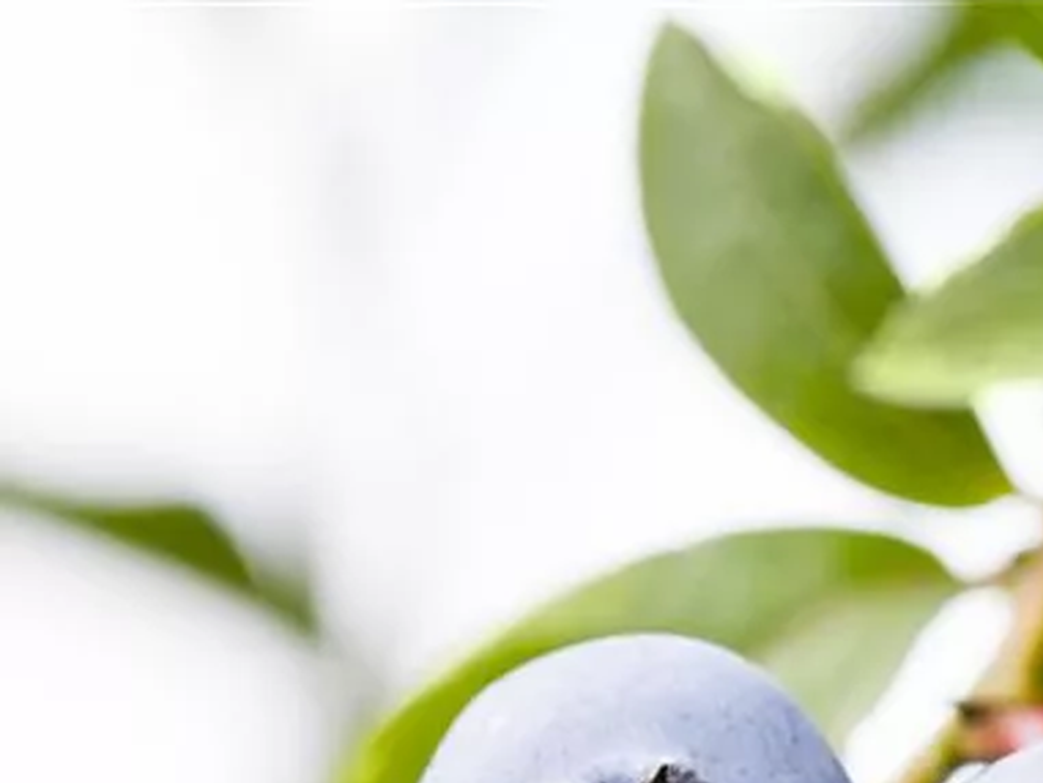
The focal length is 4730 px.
* **the blurred green foliage at (784, 277) depth estimate:** 14.8 centimeters
